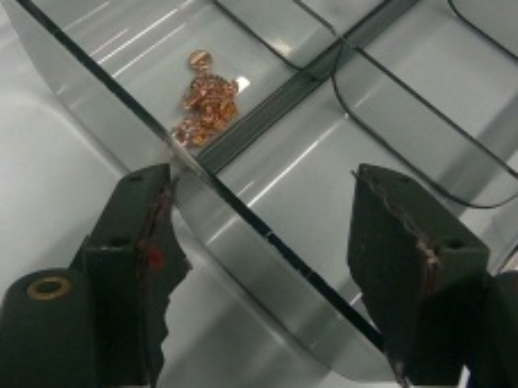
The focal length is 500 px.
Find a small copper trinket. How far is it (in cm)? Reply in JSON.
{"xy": [210, 105], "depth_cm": 14.4}
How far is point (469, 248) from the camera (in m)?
0.066
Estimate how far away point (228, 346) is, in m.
0.124
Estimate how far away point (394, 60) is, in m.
0.159
